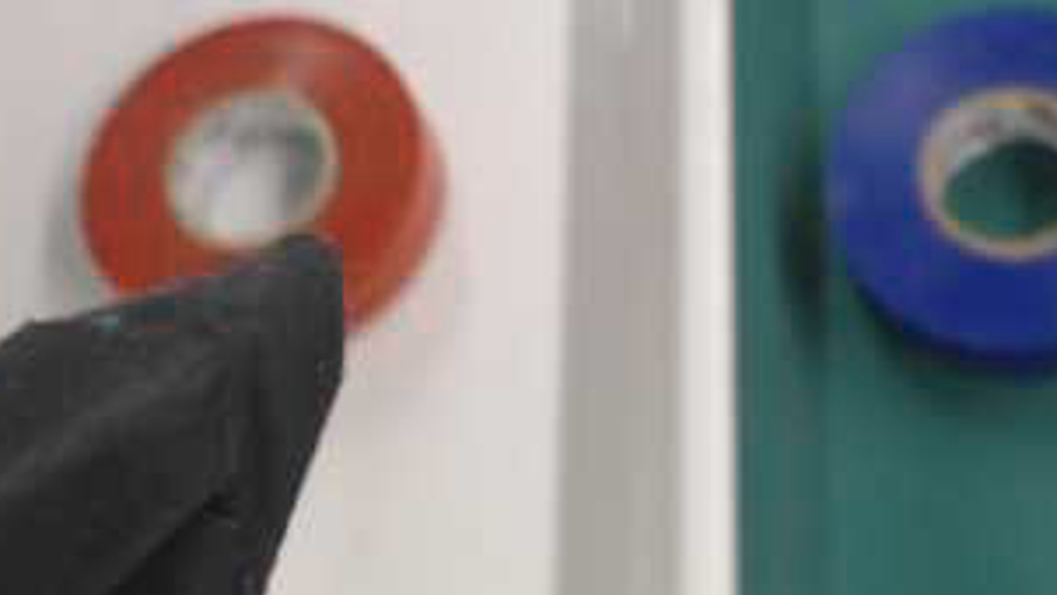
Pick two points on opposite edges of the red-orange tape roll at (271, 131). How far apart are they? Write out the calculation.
Actual size ~ 7.4 cm
Edges: (96, 138), (439, 187)
Apparent size = sqrt((439 - 96)**2 + (187 - 138)**2) = 346 px
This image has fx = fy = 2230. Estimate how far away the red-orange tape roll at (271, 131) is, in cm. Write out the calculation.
Distance from the camera = focal length * actual size / apparent size = 2230 * 7.4 / 346 = 47.7 cm
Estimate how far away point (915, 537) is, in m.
0.432
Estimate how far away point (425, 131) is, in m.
0.465
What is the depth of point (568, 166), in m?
0.477
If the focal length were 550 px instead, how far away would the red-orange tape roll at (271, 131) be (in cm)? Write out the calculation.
Distance from the camera = focal length * actual size / apparent size = 550 * 7.4 / 346 = 11.8 cm
